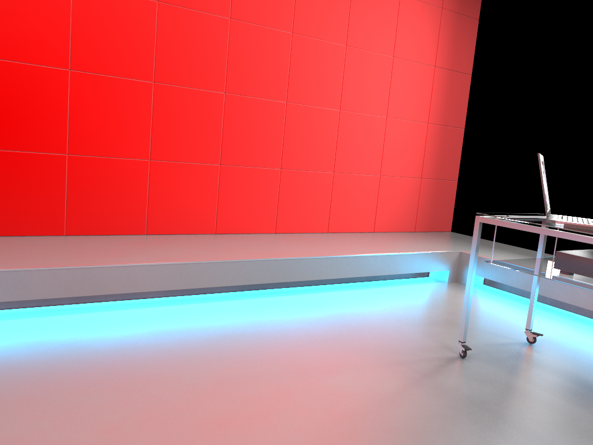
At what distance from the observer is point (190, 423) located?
5.43ft

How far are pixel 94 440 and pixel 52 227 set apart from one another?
76.7 inches

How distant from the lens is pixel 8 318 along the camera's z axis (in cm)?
240

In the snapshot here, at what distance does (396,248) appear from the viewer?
3.82m

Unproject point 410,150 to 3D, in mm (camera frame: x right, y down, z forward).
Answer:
(1017, -639, 4587)

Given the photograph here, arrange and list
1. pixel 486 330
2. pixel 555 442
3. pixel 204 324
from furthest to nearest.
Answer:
pixel 486 330
pixel 204 324
pixel 555 442

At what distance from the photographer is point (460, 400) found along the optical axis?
6.52ft

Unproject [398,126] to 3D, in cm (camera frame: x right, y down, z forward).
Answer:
(89, -83, 447)

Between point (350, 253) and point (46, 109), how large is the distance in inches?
81.5

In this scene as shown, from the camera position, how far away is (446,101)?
473cm

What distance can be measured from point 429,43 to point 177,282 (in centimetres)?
314

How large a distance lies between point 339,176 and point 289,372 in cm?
237

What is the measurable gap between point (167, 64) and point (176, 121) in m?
0.36

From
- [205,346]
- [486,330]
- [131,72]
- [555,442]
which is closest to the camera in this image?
[555,442]

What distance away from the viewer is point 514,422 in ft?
6.07

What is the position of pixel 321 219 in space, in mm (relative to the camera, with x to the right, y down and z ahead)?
(206, -26, 4194)

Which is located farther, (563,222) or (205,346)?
(205,346)

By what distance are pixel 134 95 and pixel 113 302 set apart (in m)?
1.32

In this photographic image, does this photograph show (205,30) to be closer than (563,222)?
No

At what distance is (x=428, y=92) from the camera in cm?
459

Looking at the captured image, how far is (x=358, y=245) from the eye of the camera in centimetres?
379

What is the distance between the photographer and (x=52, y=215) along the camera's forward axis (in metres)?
3.12

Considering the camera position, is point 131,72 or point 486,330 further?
point 131,72
